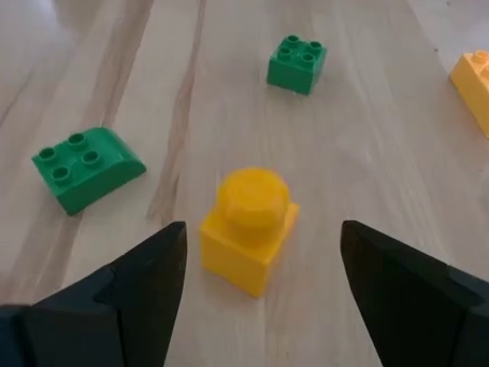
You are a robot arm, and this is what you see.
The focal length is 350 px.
If I want the fingers aimed exactly at the green block near (90,164), how do I shift them without going forward? 7.5cm left, then 0.4cm up
If I want the fingers aimed exactly at the yellow single-stud block near (247,223), how do I shift them without going forward? 0.5cm left, then 0.4cm up
Is the green block near (90,164) beyond where the jaws end up after a 14cm advance along their pointing direction? Answer yes or no. no
